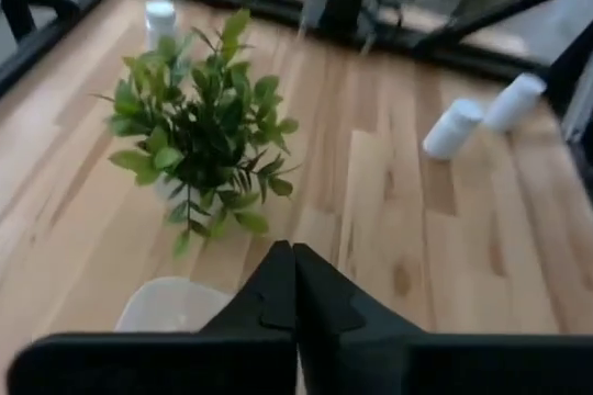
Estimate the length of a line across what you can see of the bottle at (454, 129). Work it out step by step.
Real size ≈ 3.9 cm
Endpoints: (439, 118), (466, 139)
Size in pixels = √((466 − 439)² + (139 − 118)²) = 34 px
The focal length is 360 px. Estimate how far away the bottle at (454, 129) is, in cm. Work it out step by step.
Distance from the camera = focal length × real size / size in pixels = 360 × 3.9 / 34 = 41.3 cm
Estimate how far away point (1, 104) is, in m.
0.399
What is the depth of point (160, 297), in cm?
25.3
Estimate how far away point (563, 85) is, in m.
0.551
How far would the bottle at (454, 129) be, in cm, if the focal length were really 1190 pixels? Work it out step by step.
Distance from the camera = focal length × real size / size in pixels = 1190 × 3.9 / 34 = 136.5 cm
